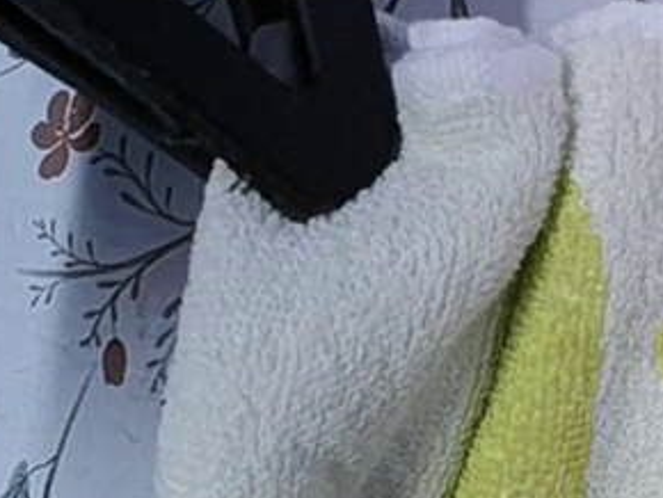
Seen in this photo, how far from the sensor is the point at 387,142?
99 mm

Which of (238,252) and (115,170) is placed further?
(115,170)

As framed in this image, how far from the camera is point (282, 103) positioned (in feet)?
0.300

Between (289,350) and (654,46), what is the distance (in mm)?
64

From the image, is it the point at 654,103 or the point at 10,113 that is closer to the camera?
the point at 654,103

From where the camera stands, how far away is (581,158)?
10.0 centimetres

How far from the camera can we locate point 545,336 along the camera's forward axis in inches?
4.03

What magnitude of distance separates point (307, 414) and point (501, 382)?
0.030m

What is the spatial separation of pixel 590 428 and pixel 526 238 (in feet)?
0.091

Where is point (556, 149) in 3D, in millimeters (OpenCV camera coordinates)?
(30, -13, 99)

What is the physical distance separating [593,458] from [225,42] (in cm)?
7.4

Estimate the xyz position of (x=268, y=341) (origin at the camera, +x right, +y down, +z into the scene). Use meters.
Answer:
(-0.007, 0.011, 0.093)

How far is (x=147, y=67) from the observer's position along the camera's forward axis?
0.276 ft

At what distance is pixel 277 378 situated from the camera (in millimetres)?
91

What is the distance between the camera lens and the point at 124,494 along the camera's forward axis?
13.0 centimetres

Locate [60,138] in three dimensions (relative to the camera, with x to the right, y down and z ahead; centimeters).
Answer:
(-5.4, -2.2, 14.8)

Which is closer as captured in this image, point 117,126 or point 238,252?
point 238,252

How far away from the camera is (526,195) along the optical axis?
98 mm

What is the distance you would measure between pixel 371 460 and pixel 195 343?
27mm

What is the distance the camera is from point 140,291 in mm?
136
